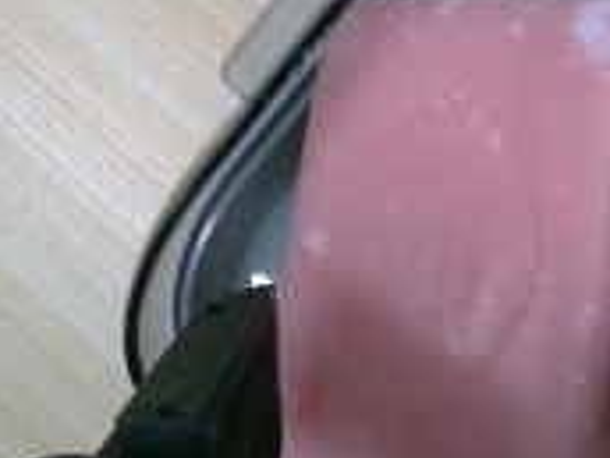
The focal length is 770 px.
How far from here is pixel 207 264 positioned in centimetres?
14.9

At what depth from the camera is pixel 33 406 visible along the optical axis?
20.1 centimetres

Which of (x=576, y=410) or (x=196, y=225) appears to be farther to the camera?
(x=196, y=225)

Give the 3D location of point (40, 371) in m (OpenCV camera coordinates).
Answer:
(-0.066, 0.036, 0.200)

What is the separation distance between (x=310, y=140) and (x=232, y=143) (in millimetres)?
31

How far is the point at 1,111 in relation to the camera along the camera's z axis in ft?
0.659

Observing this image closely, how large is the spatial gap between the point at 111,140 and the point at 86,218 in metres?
0.020

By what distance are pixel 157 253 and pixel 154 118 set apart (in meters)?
0.050

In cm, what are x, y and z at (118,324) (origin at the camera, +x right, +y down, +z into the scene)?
(-4.5, 2.4, 19.4)

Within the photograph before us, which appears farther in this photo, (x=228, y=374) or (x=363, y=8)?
(x=363, y=8)

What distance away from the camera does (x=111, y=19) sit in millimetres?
192

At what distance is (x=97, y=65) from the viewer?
7.61 inches

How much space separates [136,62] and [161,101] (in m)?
0.011

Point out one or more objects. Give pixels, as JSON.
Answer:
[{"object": "pink rectangular soap bar", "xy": [484, 250]}]

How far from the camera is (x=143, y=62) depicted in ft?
0.623

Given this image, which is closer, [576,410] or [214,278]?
[576,410]

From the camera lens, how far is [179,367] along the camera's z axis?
0.082m

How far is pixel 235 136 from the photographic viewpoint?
0.148 metres
